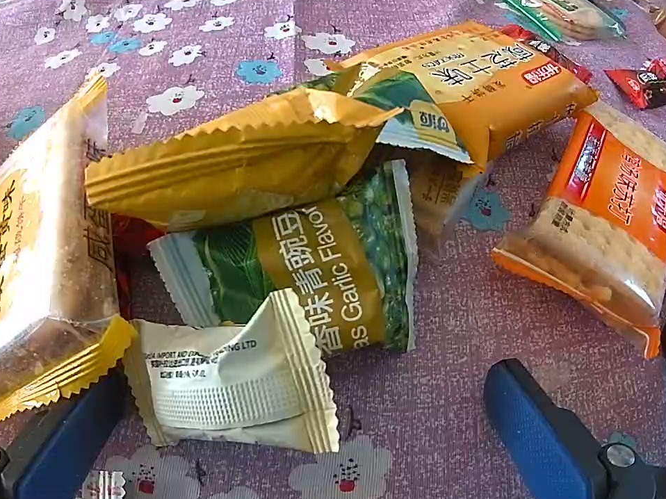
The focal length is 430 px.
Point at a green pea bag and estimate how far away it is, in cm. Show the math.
Location: (345, 250)
Edge pixels: (278, 211), (327, 354)
Apparent size = sqrt((327 - 278)^2 + (354 - 211)^2) = 151 px
Real size: about 3.6 cm
Depth = focal length * real size / apparent size = 430 * 3.6 / 151 = 10.3 cm
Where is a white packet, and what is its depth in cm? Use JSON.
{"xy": [256, 381], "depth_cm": 8.1}
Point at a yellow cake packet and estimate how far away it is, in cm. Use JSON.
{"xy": [295, 146], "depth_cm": 9.1}
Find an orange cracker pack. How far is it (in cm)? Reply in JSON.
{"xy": [600, 234], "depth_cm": 11.8}
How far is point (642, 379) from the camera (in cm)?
10.5
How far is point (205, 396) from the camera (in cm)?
8.2
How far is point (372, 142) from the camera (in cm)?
9.5
